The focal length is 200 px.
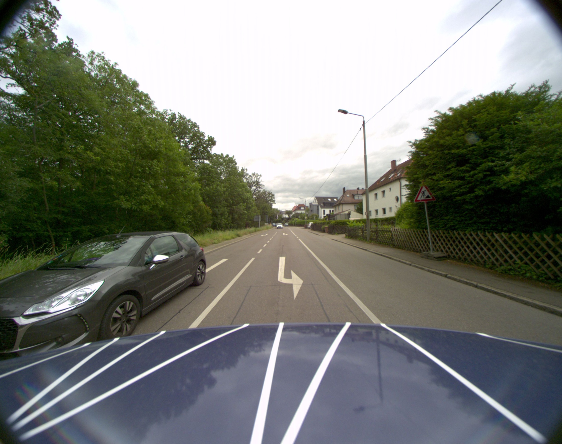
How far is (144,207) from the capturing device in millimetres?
13772

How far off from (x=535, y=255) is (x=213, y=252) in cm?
1211

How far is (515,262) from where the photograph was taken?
195 inches

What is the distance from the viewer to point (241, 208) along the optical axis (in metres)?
34.5

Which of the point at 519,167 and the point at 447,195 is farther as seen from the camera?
the point at 447,195

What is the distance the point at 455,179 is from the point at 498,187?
1.28m

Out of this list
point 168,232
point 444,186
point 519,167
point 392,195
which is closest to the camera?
point 519,167

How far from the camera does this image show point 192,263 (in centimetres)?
476

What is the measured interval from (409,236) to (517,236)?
3.90 metres

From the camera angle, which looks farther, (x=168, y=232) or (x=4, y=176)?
(x=168, y=232)

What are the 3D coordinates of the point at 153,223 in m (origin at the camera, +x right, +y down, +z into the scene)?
(-11.78, -0.09, 18.03)

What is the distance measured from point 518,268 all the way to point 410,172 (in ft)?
15.1

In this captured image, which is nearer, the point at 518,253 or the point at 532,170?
the point at 532,170

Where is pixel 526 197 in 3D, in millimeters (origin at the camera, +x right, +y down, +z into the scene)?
(6117, -671, 4943)

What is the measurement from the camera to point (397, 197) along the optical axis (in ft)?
91.8

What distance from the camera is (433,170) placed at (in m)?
6.78

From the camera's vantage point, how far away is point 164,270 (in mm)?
3562

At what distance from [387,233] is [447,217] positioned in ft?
13.8

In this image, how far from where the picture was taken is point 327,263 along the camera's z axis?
7.81 m

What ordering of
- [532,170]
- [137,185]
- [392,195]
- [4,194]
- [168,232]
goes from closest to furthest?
[532,170] < [4,194] < [137,185] < [168,232] < [392,195]

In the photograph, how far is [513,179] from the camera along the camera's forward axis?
4726 millimetres

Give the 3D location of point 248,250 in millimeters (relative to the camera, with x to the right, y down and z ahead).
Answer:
(-2160, 1664, 12579)

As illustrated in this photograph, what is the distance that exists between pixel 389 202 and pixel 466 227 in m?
26.0
